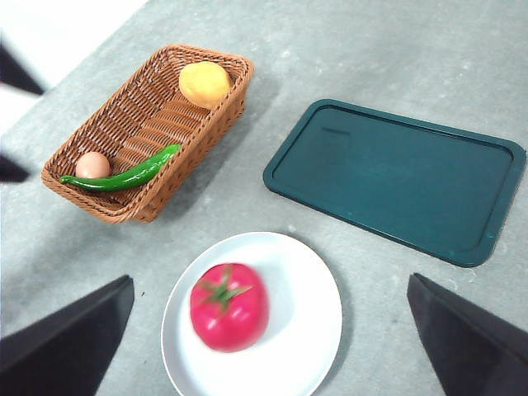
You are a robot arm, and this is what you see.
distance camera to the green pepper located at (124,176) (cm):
49.2
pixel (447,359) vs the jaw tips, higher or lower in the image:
lower
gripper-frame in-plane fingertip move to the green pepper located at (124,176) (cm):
left 19.2 / down 8.2
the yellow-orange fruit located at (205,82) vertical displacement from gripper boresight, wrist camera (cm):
up 3.3
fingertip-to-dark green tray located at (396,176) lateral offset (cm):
right 14.5
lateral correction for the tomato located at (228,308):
left
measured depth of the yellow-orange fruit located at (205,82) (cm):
51.3
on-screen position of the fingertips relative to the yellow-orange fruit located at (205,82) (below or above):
below
